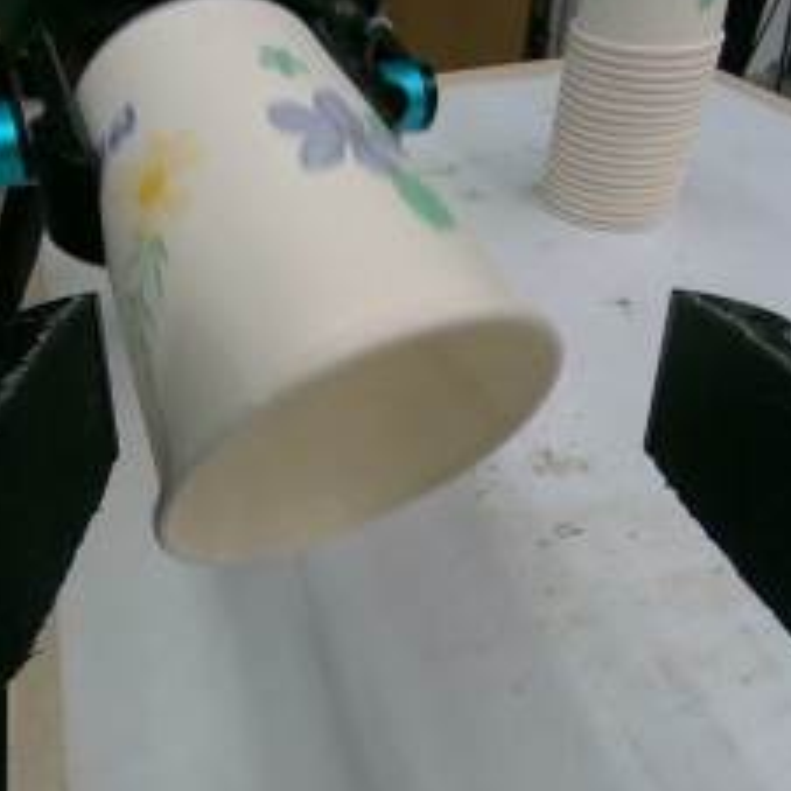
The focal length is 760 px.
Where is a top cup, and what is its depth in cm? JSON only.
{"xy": [652, 5], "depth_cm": 33.6}
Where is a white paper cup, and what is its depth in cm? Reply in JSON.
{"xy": [344, 358], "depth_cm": 8.7}
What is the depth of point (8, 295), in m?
0.339
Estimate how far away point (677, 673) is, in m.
0.210
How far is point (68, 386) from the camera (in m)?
0.095
